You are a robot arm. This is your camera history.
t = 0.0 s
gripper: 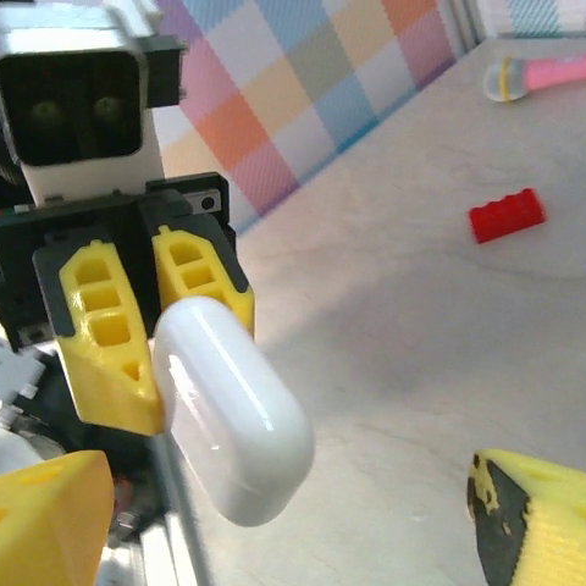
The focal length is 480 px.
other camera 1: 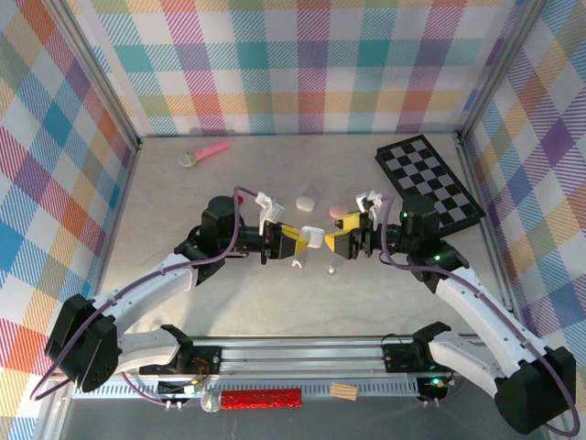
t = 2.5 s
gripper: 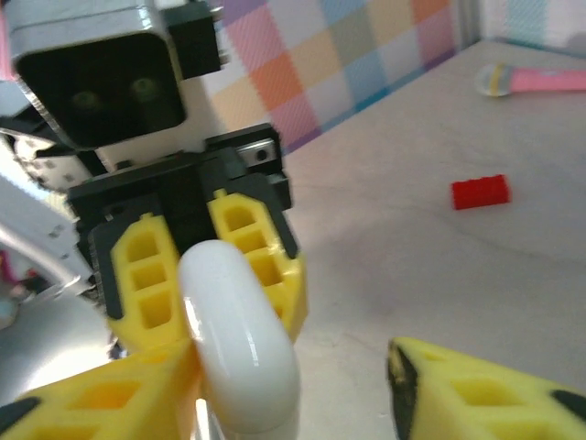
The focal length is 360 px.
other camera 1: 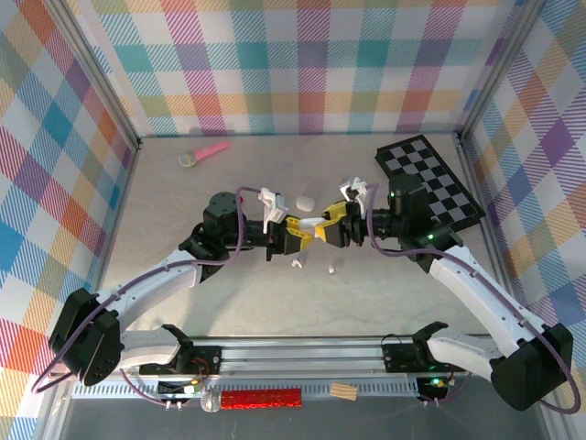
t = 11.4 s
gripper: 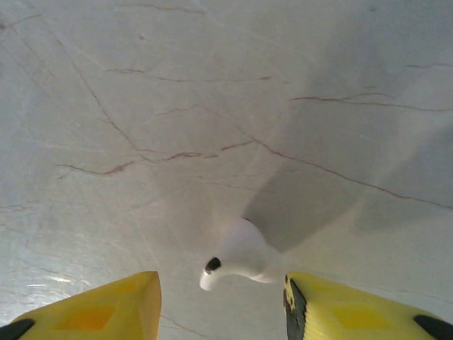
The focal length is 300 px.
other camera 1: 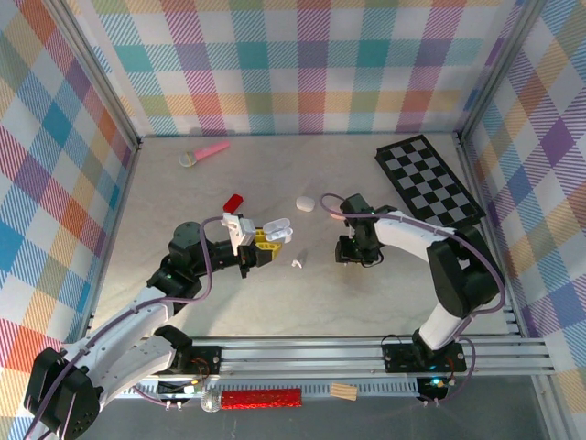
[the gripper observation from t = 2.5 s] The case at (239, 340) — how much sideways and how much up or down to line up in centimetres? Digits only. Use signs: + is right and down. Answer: [-1.3, -1.3]
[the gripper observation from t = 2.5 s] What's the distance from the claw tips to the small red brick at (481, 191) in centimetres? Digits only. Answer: 42.6
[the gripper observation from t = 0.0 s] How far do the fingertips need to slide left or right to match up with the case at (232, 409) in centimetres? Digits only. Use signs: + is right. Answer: -1.3
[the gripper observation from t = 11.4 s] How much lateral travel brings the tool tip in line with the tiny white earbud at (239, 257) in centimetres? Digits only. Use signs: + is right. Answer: 0.6
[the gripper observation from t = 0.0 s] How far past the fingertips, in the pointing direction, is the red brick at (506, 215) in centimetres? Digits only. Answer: 37.0
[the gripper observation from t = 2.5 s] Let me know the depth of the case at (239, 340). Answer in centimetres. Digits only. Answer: 8.1
